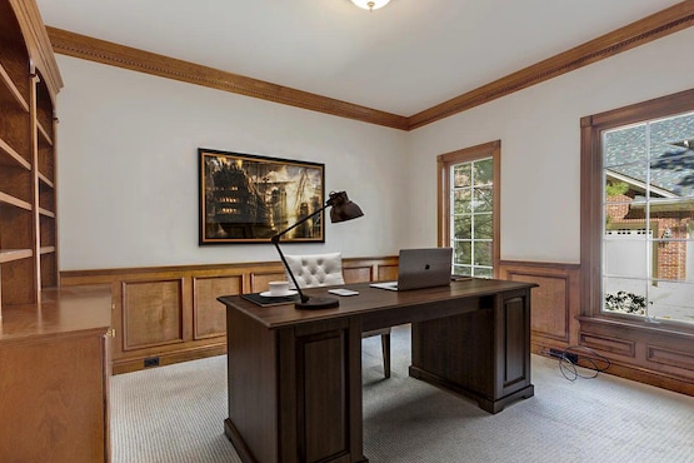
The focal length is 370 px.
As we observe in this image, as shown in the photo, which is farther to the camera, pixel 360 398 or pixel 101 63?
pixel 101 63

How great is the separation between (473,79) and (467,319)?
2499mm

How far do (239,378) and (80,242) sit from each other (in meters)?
2.05

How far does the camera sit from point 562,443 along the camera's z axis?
1868 mm

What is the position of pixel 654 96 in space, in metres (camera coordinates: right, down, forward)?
(2.28, -0.99, 2.64)

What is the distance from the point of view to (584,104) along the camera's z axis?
3.06m

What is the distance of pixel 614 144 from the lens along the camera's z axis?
2.95 metres

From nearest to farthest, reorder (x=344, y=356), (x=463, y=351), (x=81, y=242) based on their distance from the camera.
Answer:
(x=344, y=356) → (x=463, y=351) → (x=81, y=242)

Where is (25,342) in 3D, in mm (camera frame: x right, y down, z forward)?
(-1095, 381, 1306)

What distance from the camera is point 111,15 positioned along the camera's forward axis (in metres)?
2.75

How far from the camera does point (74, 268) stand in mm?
3005

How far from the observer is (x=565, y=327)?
3130 millimetres

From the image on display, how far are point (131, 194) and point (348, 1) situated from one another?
7.60 feet

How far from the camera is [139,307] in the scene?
323 cm

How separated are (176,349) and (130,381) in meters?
0.46

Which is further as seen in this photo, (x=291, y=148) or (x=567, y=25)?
(x=291, y=148)

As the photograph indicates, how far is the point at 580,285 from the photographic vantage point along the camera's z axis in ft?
9.89

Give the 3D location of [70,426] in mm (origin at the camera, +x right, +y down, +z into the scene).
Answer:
(-990, 702, 1353)

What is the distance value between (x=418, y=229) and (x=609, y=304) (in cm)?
231

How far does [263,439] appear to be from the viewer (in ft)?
5.32

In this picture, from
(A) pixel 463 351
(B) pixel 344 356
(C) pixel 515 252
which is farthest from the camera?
(C) pixel 515 252

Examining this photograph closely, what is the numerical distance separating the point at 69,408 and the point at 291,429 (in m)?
0.81
